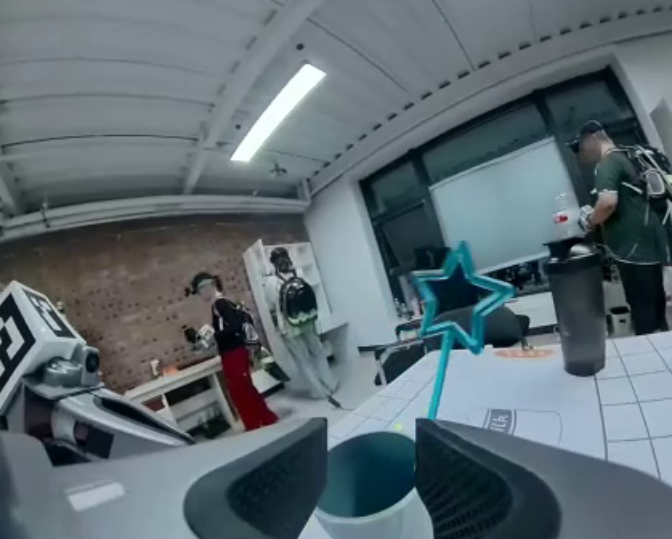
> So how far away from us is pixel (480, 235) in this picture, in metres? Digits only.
2.71
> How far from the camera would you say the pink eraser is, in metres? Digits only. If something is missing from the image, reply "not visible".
not visible
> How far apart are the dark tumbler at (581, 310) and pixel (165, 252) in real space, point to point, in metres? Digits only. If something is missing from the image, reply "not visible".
3.56
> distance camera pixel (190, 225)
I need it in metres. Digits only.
3.06
